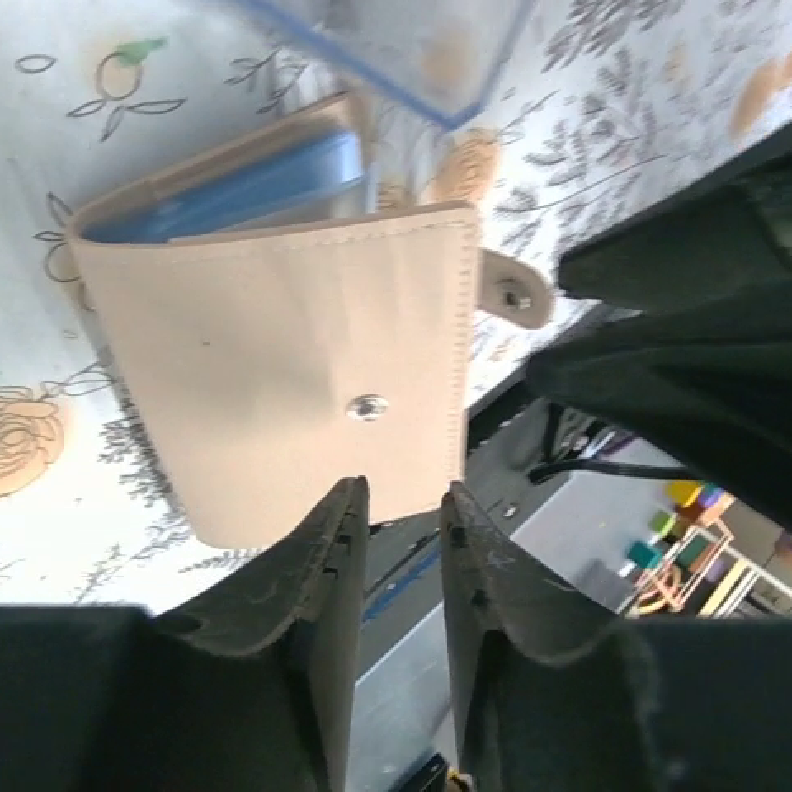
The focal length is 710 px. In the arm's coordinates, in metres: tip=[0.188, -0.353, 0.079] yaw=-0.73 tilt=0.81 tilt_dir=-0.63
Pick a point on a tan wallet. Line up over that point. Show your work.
Tan wallet: at (287, 330)
Spot straight below the gripper: (302, 415)
Error right in the image ~ 0.000 m
Error up in the image ~ 0.024 m
Image right, in the arm's axes = (cos(yaw), sin(yaw)) = (cos(-0.73), sin(-0.73)) = (0.745, -0.667)
Image up, in the arm's axes = (-sin(yaw), cos(yaw)) = (0.667, 0.745)
Move = error right * image right + error up * image up = 0.000 * (0.745, -0.667) + 0.024 * (0.667, 0.745) = (0.016, 0.018) m
Goal = tip + move = (0.188, -0.353) + (0.016, 0.018) = (0.204, -0.335) m
Distance to move = sqrt(0.016**2 + 0.018**2) = 0.024 m
Lined up before the move (within 0.02 m)? 0.024 >= 0.02, so no
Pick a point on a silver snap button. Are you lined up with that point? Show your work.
Silver snap button: at (370, 405)
Spot straight below the gripper: (302, 415)
Error right in the image ~ 0.013 m
Error up in the image ~ 0.000 m
Image right, in the arm's axes = (cos(yaw), sin(yaw)) = (cos(-0.73), sin(-0.73)) = (0.745, -0.667)
Image up, in the arm's axes = (-sin(yaw), cos(yaw)) = (0.667, 0.745)
Move = error right * image right + error up * image up = 0.013 * (0.745, -0.667) + 0.000 * (0.667, 0.745) = (0.010, -0.009) m
Goal = tip + move = (0.188, -0.353) + (0.010, -0.009) = (0.198, -0.362) m
Distance to move = sqrt(0.010**2 + (-0.009)**2) = 0.013 m
Lined up (within 0.02 m)? 0.013 < 0.02, so yes
